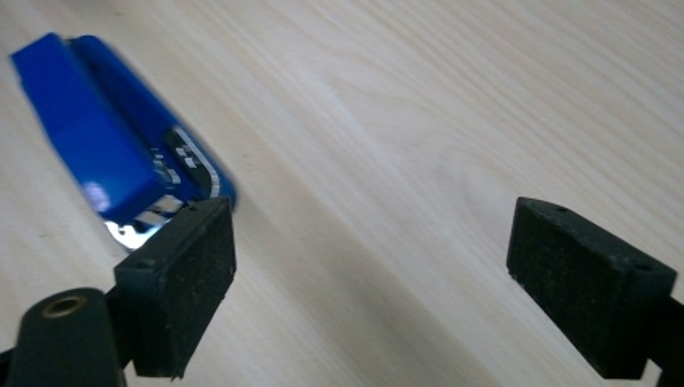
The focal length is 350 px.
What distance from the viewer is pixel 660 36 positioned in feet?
0.690

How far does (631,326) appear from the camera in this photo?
0.213 feet

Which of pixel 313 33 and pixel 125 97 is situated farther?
pixel 313 33

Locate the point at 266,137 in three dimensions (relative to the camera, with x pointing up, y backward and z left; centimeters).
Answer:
(3.1, -18.9, 4.0)

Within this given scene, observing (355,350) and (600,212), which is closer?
(355,350)

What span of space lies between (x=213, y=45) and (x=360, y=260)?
15.0 centimetres

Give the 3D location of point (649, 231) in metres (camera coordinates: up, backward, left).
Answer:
(-0.019, -0.178, -0.158)

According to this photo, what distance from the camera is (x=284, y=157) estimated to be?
0.186 metres

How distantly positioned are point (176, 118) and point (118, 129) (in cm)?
6.5

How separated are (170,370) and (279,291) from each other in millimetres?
101

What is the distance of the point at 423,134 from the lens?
0.190 metres

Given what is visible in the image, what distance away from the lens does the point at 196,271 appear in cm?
7.5

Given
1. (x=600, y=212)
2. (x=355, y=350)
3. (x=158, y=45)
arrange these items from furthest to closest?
(x=158, y=45), (x=600, y=212), (x=355, y=350)

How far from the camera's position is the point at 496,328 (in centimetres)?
16.4

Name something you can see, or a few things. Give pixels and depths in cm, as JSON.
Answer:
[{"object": "stapler", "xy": [104, 152], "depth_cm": 12.3}]

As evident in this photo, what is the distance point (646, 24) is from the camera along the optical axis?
212 millimetres

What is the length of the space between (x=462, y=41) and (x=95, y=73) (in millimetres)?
205

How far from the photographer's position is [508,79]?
20.1cm
